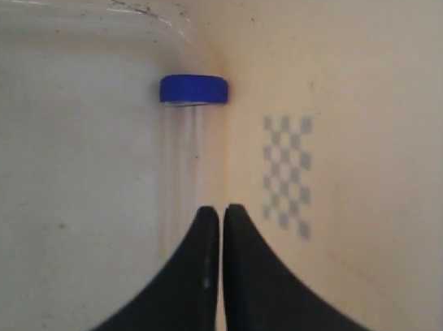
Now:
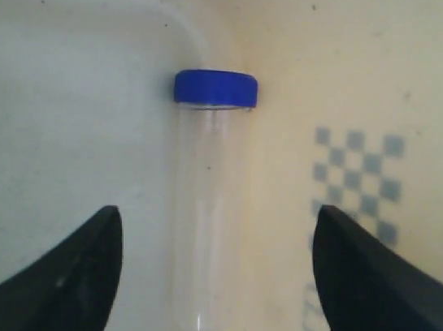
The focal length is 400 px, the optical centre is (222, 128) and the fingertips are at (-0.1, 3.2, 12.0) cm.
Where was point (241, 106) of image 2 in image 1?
[212, 102]
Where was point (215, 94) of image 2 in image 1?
[191, 94]
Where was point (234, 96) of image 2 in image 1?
[206, 95]
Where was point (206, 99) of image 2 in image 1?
[185, 98]
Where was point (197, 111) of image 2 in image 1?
[180, 108]
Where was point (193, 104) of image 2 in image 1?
[175, 103]
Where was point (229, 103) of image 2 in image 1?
[202, 100]
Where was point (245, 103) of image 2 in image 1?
[214, 100]
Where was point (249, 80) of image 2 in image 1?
[218, 81]
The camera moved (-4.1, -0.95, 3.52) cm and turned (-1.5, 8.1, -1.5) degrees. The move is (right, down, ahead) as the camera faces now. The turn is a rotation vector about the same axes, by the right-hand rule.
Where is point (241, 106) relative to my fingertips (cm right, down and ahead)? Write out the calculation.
In image 1: (212, 102)
Lens distortion: small
Corrected for the turn = (212, 102) rotated by (1.5, -8.1, 1.5) degrees = (156, 90)
Disparity in x = 156 - 241 = -85 px
Pixels from centre = 156 - 222 = -66 px
Depth = (focal length · move right - pixels from centre · move ahead) / disparity = (400 · (-4.1) - (-66) · 3.52) / (-85) = (-1640 - (-232.32)) / (-85) = -1407.68 / (-85) = 16.6 cm
Right of the camera = (x - centre x) · depth / focal length = (241 - 222) · 16.6 / 400 = 0.8 cm
Down from the camera = (y - centre y) · depth / focal length = (106 - 128) · 16.6 / 400 = -0.9 cm
Offset = (right, down, depth) - fingertips = (0.8, -0.9, 16.6) - (-0.1, 3.2, 12.0) = (0.9, -4.1, 4.6) cm
Would closing now pinch that exact spot? no
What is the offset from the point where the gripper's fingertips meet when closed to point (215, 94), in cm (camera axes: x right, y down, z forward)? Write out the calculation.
In image 1: (191, 94)
Lens distortion: small
Corrected for the turn = (191, 94) rotated by (1.5, -8.1, 1.5) degrees = (134, 81)
Disparity in x = 134 - 215 = -81 px
Pixels from centre = 134 - 222 = -88 px
Depth = (focal length · move right - pixels from centre · move ahead) / disparity = (400 · (-4.1) - (-88) · 3.52) / (-81) = (-1640 - (-309.76)) / (-81) = -1330.24 / (-81) = 16.4 cm
Right of the camera = (x - centre x) · depth / focal length = (215 - 222) · 16.4 / 400 = -0.3 cm
Down from the camera = (y - centre y) · depth / focal length = (94 - 128) · 16.4 / 400 = -1.4 cm
Offset = (right, down, depth) - fingertips = (-0.3, -1.4, 16.4) - (-0.1, 3.2, 12.0) = (-0.2, -4.6, 4.4) cm
Would closing now pinch that exact spot? no
